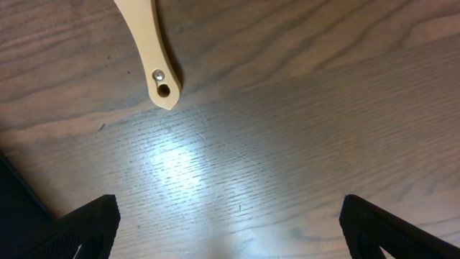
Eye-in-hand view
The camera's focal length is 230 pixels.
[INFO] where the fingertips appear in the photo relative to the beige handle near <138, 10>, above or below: below
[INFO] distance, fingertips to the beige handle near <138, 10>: 5.9 in
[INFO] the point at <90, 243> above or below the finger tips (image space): below
